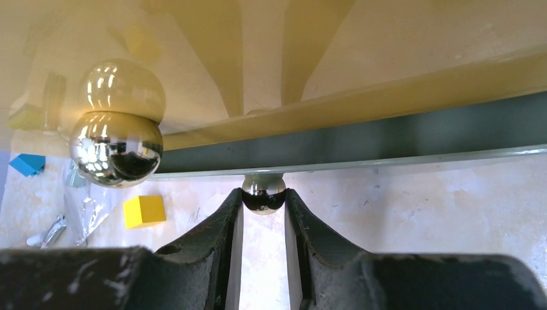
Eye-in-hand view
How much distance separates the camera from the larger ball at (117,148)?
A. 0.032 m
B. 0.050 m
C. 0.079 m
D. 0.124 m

C. 0.079 m

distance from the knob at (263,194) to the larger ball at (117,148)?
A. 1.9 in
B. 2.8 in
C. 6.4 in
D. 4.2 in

B. 2.8 in

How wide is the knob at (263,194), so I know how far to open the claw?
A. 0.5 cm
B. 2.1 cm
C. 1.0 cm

B. 2.1 cm

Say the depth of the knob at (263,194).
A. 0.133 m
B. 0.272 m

A. 0.133 m

